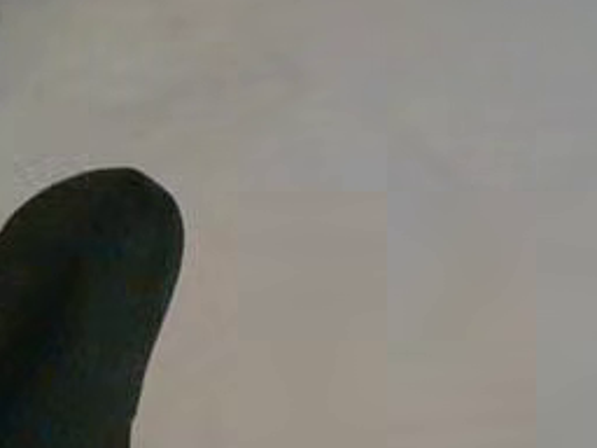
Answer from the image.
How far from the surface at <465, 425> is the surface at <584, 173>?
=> About 5.0 inches, straight-line.
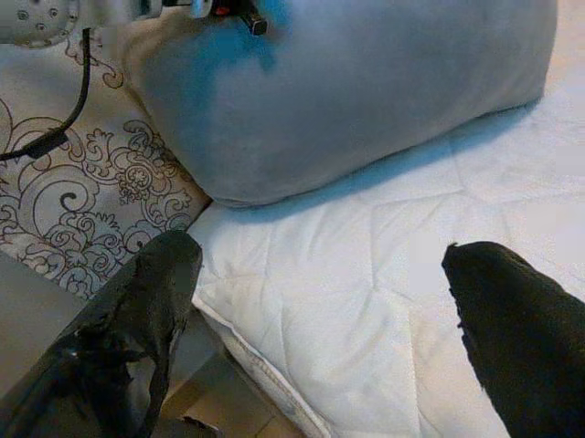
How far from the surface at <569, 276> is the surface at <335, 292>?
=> About 7.0 inches, straight-line.
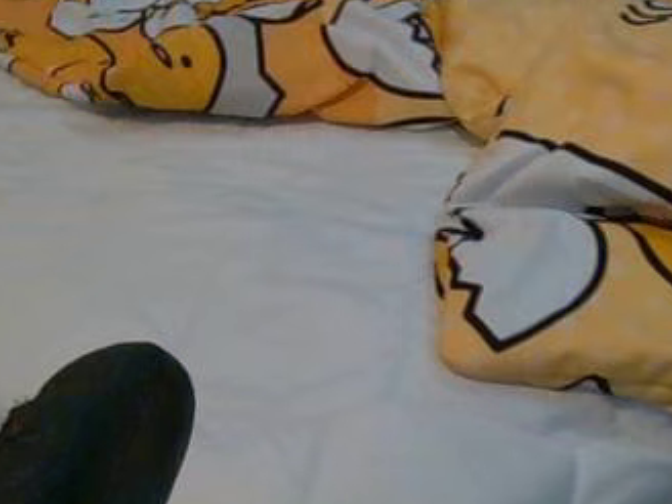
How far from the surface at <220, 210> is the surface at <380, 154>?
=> About 4.9 inches, straight-line.
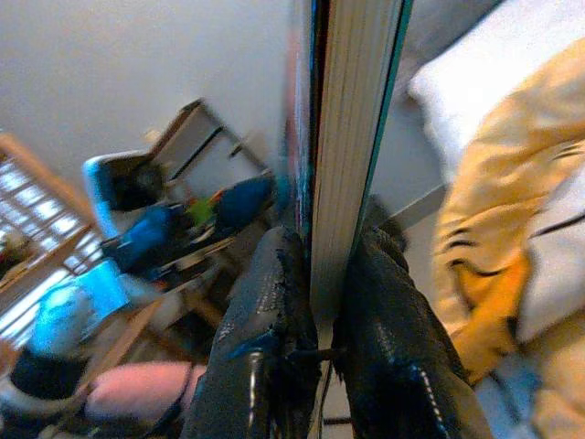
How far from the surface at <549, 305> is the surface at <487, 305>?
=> About 1.7 inches, straight-line.
